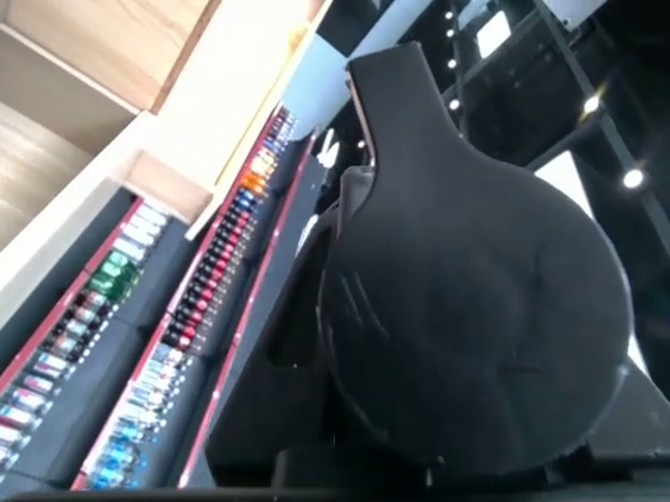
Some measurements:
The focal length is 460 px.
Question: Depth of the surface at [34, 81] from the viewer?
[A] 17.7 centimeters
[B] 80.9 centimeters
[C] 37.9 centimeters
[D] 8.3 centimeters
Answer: [B] 80.9 centimeters

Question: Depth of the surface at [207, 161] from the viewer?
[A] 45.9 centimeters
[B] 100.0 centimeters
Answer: [B] 100.0 centimeters

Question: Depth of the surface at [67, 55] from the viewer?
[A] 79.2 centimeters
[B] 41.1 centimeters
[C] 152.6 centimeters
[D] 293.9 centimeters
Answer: [A] 79.2 centimeters

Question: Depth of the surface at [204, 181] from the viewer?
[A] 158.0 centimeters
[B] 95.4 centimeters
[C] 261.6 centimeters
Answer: [B] 95.4 centimeters

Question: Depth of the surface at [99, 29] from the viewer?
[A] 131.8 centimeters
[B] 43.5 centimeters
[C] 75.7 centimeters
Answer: [C] 75.7 centimeters

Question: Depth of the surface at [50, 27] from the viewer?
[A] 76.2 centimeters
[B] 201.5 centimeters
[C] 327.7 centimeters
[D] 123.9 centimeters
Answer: [A] 76.2 centimeters

